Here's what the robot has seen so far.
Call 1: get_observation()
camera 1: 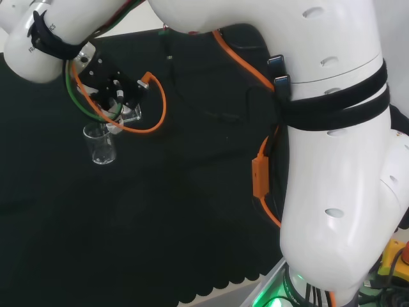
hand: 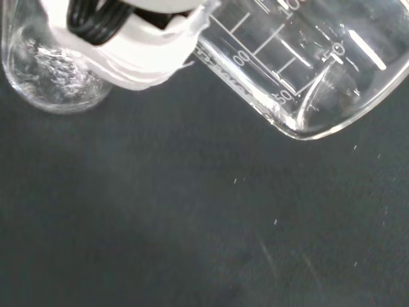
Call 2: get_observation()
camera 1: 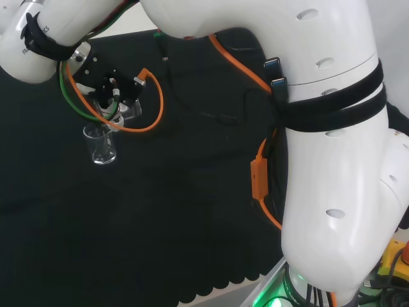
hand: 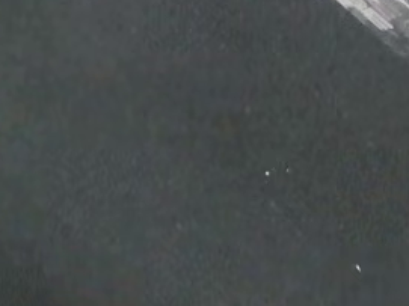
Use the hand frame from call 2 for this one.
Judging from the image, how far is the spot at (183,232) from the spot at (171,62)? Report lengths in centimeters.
5.1

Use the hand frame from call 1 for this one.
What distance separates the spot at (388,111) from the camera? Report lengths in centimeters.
38.9

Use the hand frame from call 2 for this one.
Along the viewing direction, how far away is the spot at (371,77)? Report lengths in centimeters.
31.2

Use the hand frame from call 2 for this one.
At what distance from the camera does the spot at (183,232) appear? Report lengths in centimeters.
26.0

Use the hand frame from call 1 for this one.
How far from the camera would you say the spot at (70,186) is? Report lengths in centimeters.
21.8

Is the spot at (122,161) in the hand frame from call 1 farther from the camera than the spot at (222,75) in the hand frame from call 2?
no

